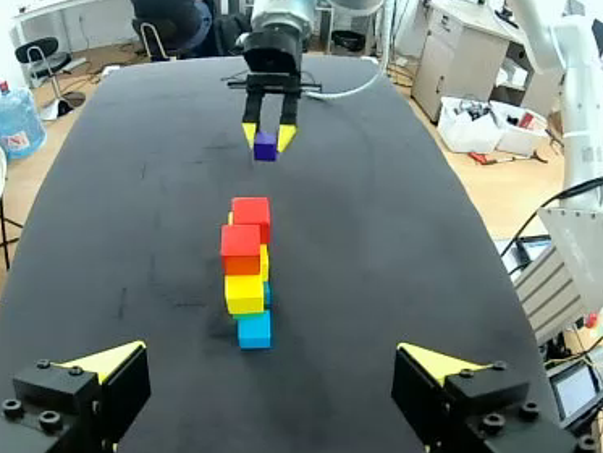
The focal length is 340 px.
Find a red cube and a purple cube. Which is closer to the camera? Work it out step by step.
Red cube: at (241, 240), depth ≈ 27.0 cm
Purple cube: at (265, 151), depth ≈ 45.3 cm
Depths: 27.0 < 45.3
Answer: red cube
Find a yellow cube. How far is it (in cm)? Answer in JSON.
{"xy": [244, 290], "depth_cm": 27.4}
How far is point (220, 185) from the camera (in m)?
0.477
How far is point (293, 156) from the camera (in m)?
0.521
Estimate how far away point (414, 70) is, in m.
2.547
